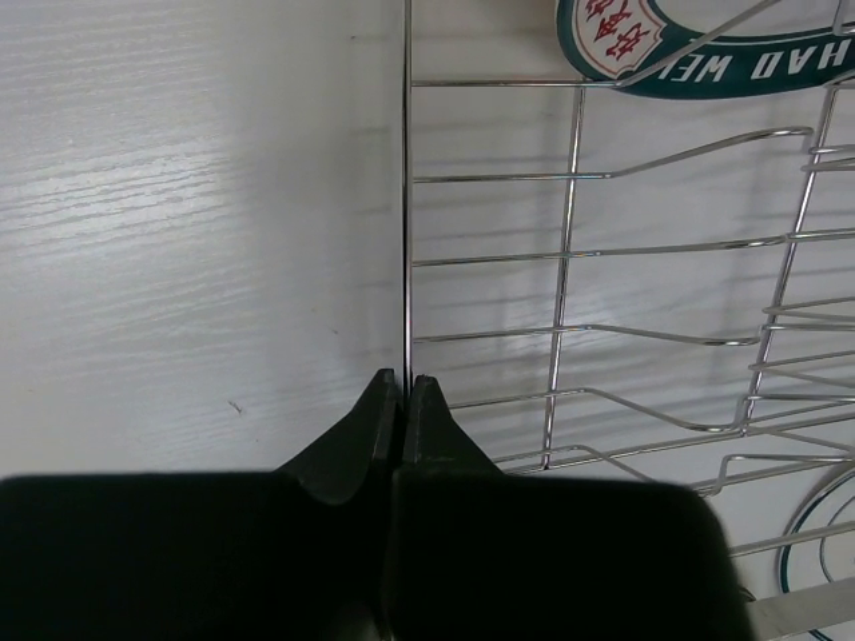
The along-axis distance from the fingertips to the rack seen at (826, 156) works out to 0.14 m.
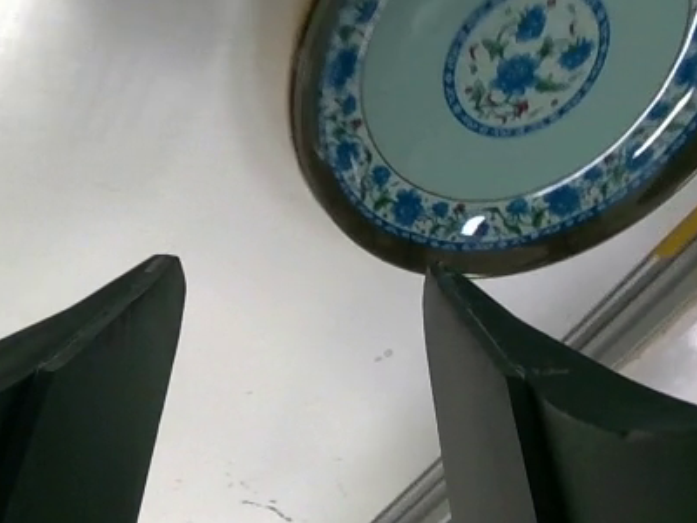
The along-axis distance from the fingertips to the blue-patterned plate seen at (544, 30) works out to 0.09 m.
